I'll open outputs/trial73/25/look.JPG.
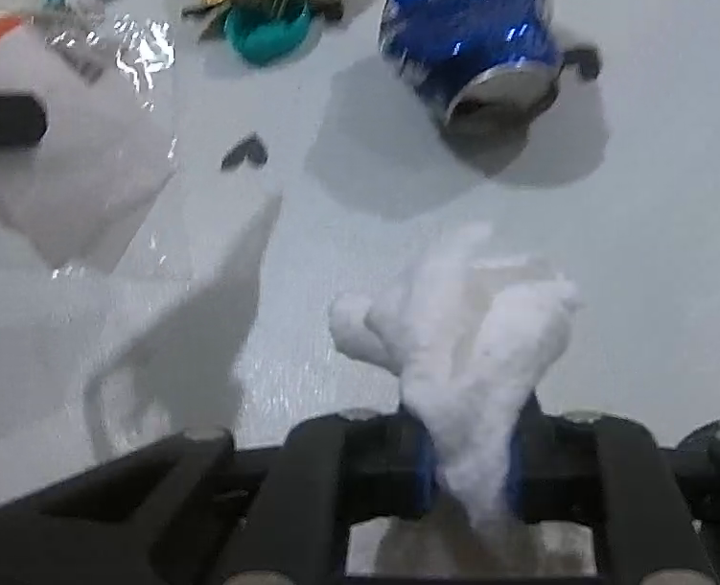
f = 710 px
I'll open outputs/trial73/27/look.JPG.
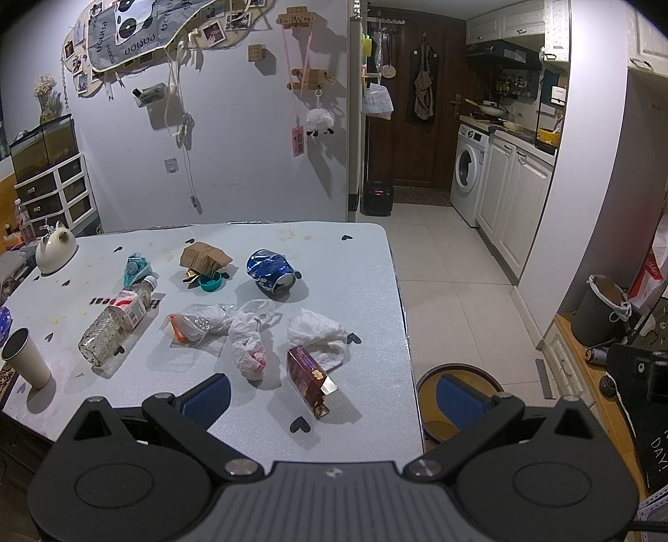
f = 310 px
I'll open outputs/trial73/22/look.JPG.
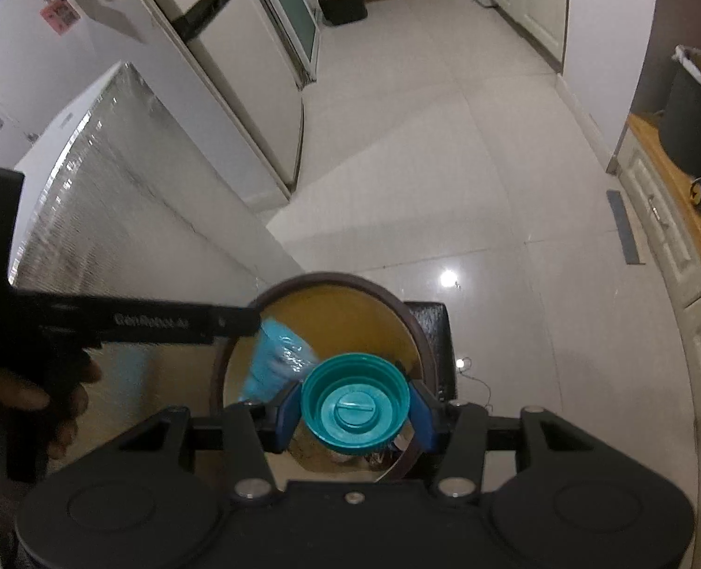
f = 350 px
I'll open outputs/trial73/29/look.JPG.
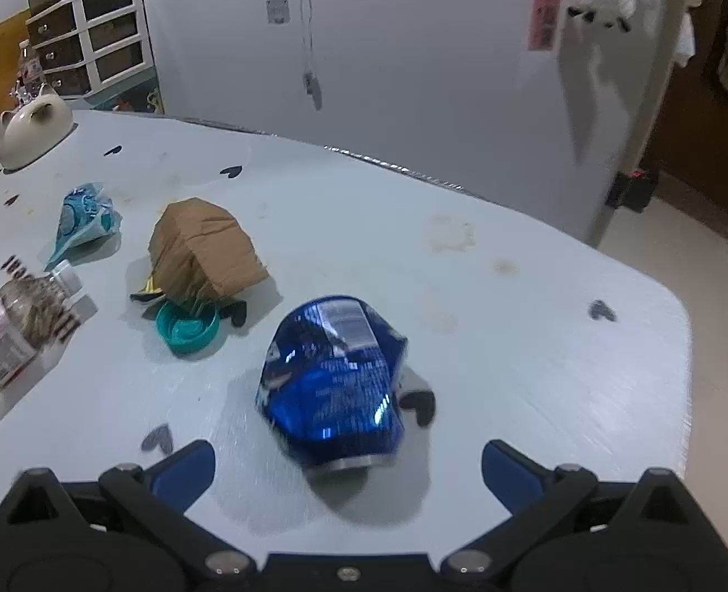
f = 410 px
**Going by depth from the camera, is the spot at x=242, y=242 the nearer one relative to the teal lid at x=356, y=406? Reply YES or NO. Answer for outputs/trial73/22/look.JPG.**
NO

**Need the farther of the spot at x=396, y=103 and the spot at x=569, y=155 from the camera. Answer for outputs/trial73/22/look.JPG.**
The more distant is the spot at x=396, y=103.

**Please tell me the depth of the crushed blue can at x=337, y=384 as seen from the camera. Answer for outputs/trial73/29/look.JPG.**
21.2 cm from the camera.

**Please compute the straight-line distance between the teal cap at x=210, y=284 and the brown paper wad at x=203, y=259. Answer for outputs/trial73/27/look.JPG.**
The distance is about 5.5 cm.

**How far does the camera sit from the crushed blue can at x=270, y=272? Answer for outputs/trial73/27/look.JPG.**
Somewhere near 56.8 cm.

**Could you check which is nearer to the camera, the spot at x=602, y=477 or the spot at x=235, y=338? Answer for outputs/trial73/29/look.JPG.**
The spot at x=602, y=477 is nearer.

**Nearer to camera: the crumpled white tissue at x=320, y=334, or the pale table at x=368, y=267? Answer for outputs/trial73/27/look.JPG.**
The crumpled white tissue is the nearer one.

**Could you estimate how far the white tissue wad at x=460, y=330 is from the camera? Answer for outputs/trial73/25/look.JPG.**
It's roughly 12.3 cm from the lens.

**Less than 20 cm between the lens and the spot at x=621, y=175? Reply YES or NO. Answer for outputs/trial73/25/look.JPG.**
NO

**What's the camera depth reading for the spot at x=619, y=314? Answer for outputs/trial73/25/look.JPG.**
Somewhere near 26.4 cm.

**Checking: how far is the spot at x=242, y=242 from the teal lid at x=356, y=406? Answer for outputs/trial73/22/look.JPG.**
About 50.0 cm.

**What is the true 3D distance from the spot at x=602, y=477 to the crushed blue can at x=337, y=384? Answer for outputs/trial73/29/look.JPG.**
Looks like 19.1 cm.

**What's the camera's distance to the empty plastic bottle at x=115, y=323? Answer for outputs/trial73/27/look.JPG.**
Looks like 46.8 cm.

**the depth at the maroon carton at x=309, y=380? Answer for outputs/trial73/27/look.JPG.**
That's 39.3 cm.

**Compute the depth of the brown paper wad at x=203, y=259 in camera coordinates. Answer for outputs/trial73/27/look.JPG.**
About 61.6 cm.

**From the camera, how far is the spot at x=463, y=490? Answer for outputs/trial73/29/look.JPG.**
The depth is 22.5 cm.

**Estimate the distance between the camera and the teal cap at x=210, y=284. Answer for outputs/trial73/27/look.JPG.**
The teal cap at x=210, y=284 sits about 62.6 cm away.

